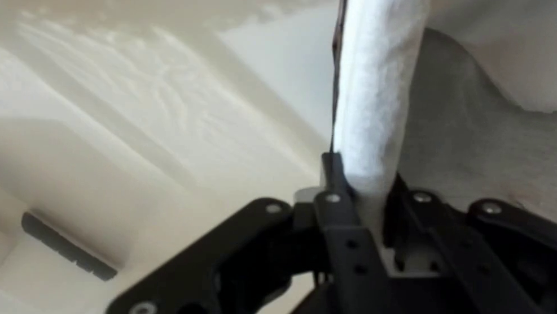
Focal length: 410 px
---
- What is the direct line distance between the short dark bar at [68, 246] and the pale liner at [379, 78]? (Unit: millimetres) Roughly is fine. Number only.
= 244
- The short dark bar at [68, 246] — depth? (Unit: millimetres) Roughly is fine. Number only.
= 283
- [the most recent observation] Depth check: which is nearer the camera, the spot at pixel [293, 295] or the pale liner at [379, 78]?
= pale liner at [379, 78]
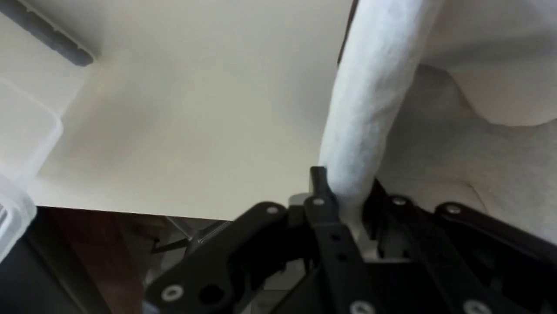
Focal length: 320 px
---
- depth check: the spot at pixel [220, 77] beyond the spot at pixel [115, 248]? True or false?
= False
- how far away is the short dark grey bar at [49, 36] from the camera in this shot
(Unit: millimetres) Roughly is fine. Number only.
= 180
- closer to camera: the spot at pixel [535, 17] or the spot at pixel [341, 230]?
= spot at pixel [341, 230]
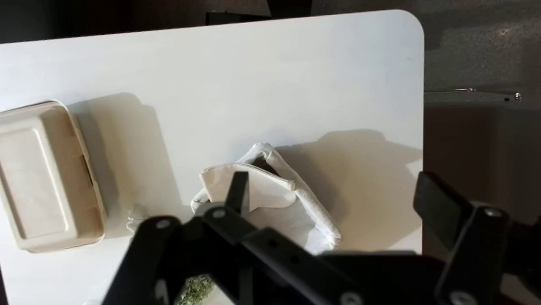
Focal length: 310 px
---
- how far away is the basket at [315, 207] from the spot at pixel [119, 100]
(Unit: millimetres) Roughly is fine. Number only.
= 361
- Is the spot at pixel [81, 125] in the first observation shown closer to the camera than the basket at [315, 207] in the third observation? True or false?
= True
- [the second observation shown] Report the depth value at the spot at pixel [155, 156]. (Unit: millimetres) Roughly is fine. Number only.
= 250
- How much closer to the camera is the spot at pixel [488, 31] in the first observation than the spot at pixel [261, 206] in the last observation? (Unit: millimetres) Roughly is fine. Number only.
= 286
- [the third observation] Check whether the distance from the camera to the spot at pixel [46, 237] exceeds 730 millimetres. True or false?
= False
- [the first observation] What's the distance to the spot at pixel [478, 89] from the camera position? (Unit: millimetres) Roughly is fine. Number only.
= 225
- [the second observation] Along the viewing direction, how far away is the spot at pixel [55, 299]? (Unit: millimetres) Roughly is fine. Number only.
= 1064
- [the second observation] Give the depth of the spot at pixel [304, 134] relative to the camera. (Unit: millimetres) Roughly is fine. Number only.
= 228
